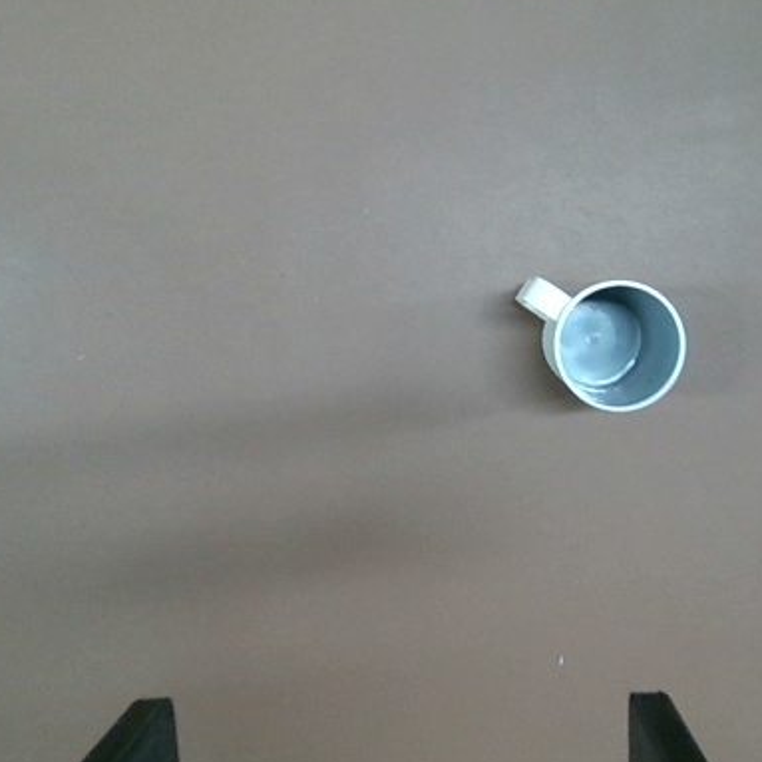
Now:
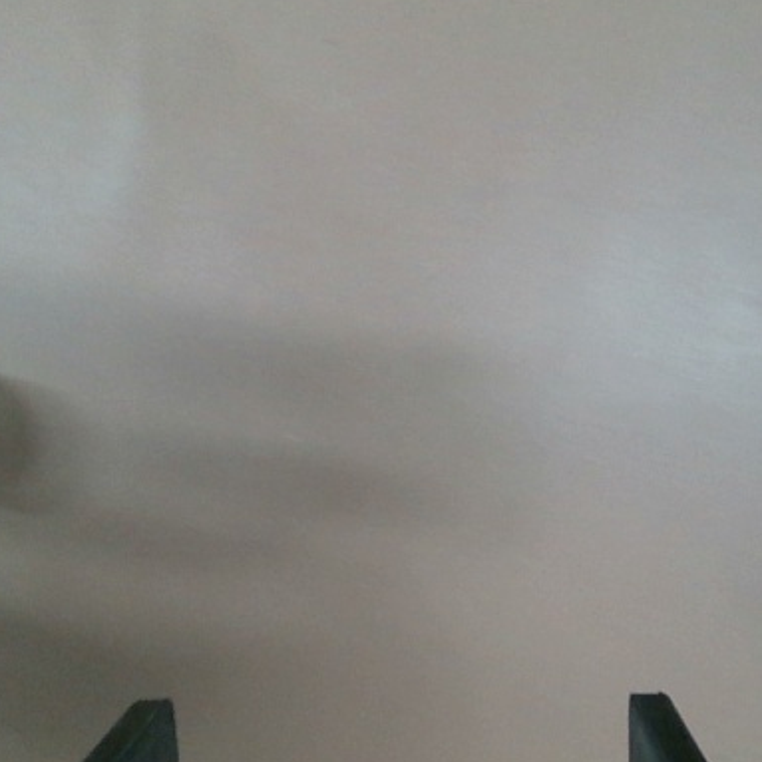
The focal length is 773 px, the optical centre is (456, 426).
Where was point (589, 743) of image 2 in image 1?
[403, 529]
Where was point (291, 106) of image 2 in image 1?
out of view
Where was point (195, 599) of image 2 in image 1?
[59, 513]
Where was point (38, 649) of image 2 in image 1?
out of view
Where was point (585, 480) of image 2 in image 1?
[323, 318]
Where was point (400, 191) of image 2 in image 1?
[100, 135]
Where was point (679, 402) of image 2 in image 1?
[373, 233]
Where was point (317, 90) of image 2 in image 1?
[7, 74]
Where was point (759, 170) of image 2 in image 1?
[368, 28]
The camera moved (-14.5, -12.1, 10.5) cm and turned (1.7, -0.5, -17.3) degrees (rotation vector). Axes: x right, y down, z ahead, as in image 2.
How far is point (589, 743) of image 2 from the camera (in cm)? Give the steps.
Match in image 1: (403, 529)
Lens distortion: small
Corrected for the turn = (403, 529) rotated by (-1.7, 0.5, 17.3) degrees = (378, 532)
Disparity in x = 378 - 589 = -211 px
Pixels from centre = 378 - 456 = -78 px
Depth = (focal length * move right - pixels from centre * move ahead) / disparity = (773 * (-14.5) - (-78) * 10.5) / (-211) = (-11208.5 - (-819)) / (-211) = -10389.5 / (-211) = 49.2 cm
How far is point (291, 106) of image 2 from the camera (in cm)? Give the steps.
Match in image 1: out of view, so can't triangulate
Depth by eye ≈ 44.6 cm
